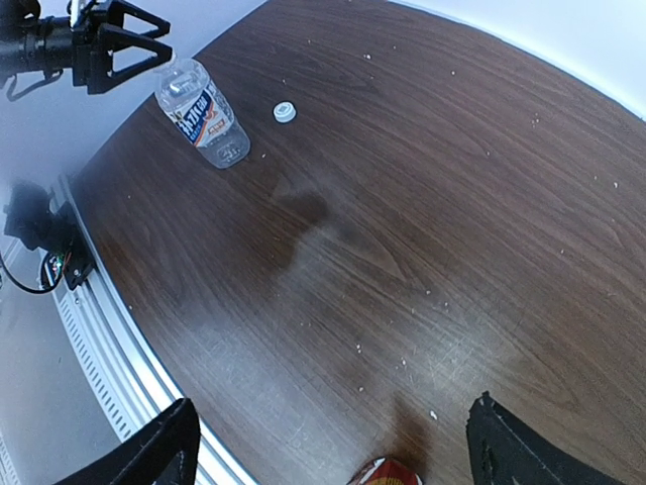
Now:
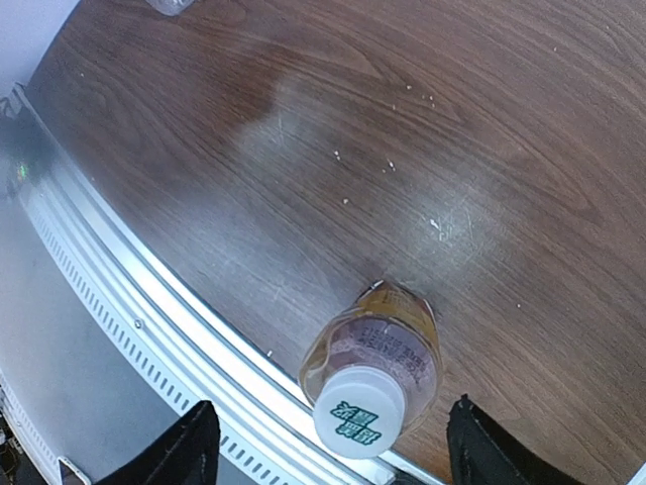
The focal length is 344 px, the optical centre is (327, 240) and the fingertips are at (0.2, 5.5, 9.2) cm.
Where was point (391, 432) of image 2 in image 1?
out of view
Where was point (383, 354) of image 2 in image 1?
out of view
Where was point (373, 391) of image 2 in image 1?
out of view
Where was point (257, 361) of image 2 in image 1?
out of view
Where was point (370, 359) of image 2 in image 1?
out of view
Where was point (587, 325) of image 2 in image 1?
out of view
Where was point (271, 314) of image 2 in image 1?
[284, 469]
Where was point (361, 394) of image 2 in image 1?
out of view
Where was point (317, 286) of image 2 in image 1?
[328, 454]
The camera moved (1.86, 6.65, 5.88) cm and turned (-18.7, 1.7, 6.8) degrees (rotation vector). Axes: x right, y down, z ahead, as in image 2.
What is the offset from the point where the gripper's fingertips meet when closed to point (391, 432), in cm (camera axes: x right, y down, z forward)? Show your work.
Match in image 1: out of view, so can't triangulate
Depth by eye: about 9.4 cm
Right of the camera: about 2.0 cm
Down from the camera: about 6.0 cm
Offset = (right, down, depth) - fingertips = (2.0, 6.0, 9.4) - (0.2, 5.5, 9.2) = (1.8, 0.5, 0.2) cm
Between the fingers? yes
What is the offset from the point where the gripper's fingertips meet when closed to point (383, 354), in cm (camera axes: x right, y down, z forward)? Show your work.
Match in image 1: out of view, so can't triangulate
Depth by eye: about 11.4 cm
Right of the camera = (x - centre x) * depth / focal length = (383 - 327) * 11.4 / 344 = 1.9 cm
Down from the camera = (y - centre y) * depth / focal length = (354 - 240) * 11.4 / 344 = 3.8 cm
Offset = (right, down, depth) - fingertips = (1.9, 3.8, 11.4) - (0.2, 5.5, 9.2) = (1.7, -1.7, 2.2) cm
Between the fingers? no
